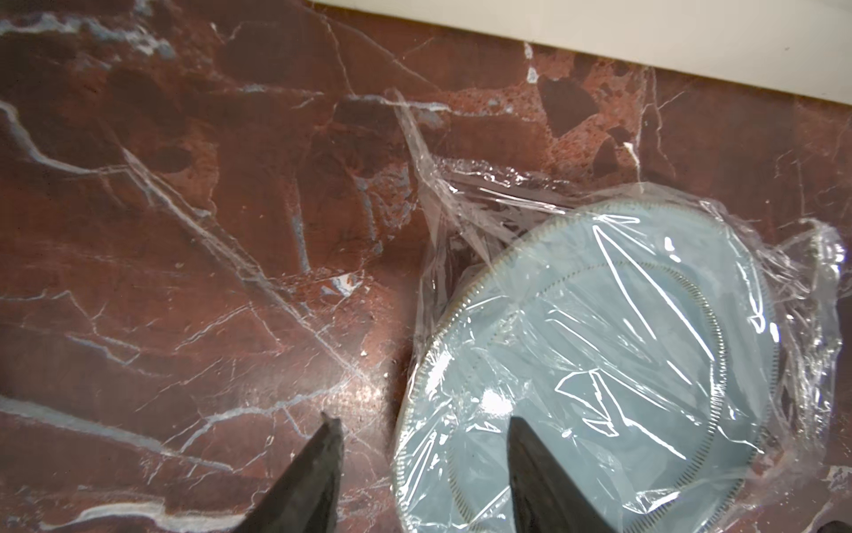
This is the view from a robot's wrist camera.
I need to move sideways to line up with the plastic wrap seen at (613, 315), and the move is 0.097 meters right.
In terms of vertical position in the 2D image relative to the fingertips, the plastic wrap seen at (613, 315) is further up.
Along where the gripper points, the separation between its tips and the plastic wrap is 0.063 meters.
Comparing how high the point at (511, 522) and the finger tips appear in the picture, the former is lower.
